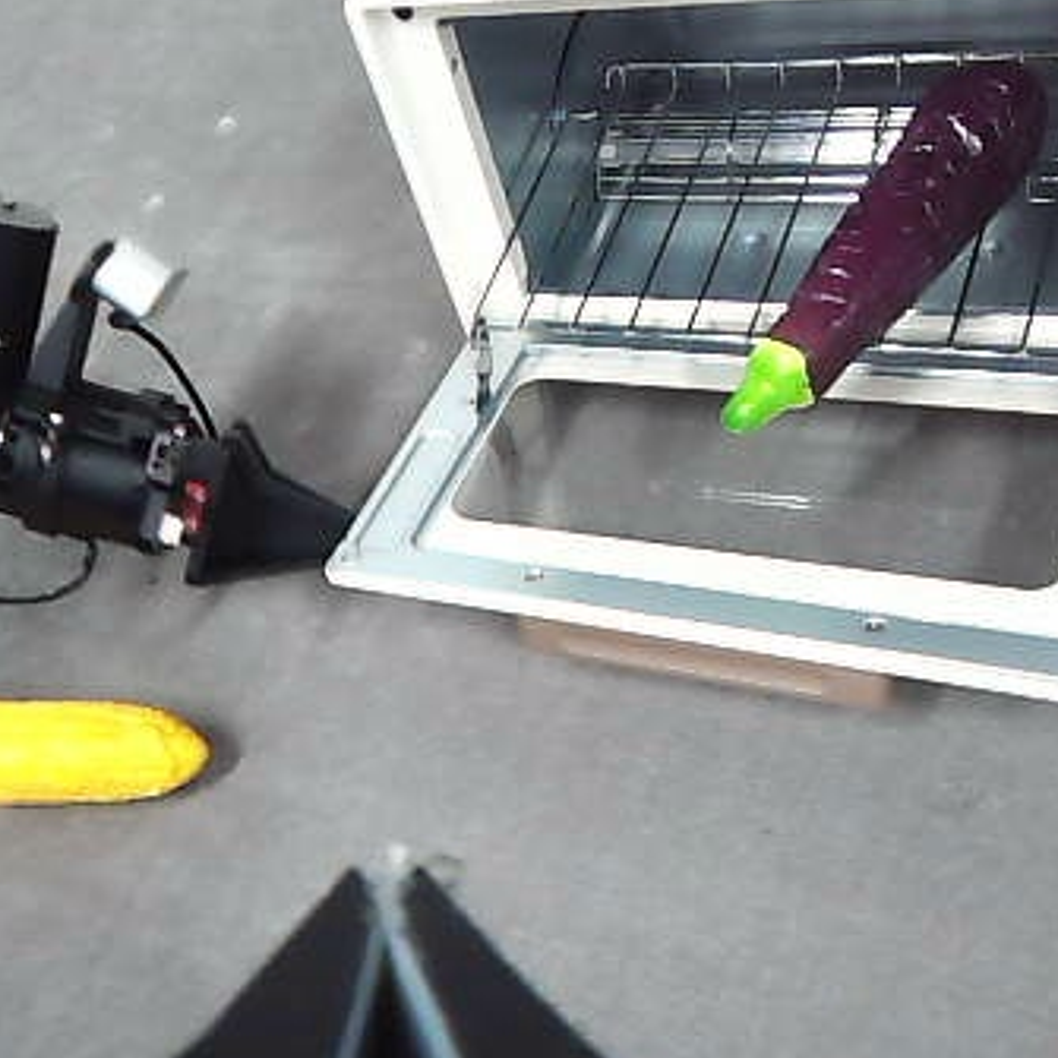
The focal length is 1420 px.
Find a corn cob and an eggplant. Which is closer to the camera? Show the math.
Corn cob: pixel (58, 746), depth ≈ 56.5 cm
Eggplant: pixel (914, 206), depth ≈ 48.0 cm
Compare the depths: 48.0 < 56.5
Closer to the camera: eggplant
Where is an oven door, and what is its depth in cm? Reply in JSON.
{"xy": [787, 589], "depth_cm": 50.6}
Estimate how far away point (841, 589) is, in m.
0.498
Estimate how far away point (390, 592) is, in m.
0.561
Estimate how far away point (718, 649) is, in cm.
54.3
